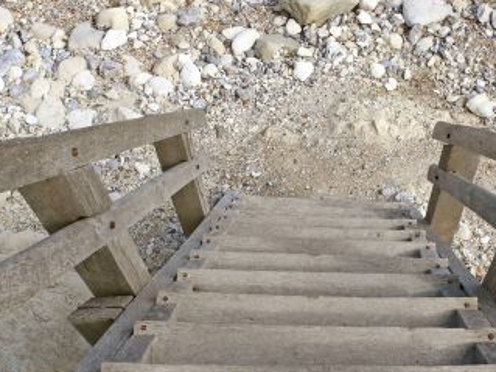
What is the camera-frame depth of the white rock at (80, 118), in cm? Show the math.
Edges: (66, 120), (95, 115)
Actual size parallel to the image plane: about 38.6 cm
Apparent size = sqrt((95 - 66)^2 + (120 - 115)^2) = 29 px
Focal length: about 530 px
Distance from the camera = focal length * actual size / apparent size = 530 * 38.6 / 29 = 705.4 cm
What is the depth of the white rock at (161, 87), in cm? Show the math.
Edges: (145, 84), (173, 84)
Actual size parallel to the image plane: about 37.5 cm
Apparent size = 173 - 145 = 28 px
Distance from the camera = focal length * actual size / apparent size = 530 * 37.5 / 28 = 709.8 cm
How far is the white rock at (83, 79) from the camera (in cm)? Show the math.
Edges: (71, 80), (95, 80)
Actual size parallel to the image plane: about 32.7 cm
Apparent size = 95 - 71 = 24 px
Distance from the camera = focal length * actual size / apparent size = 530 * 32.7 / 24 = 722.1 cm
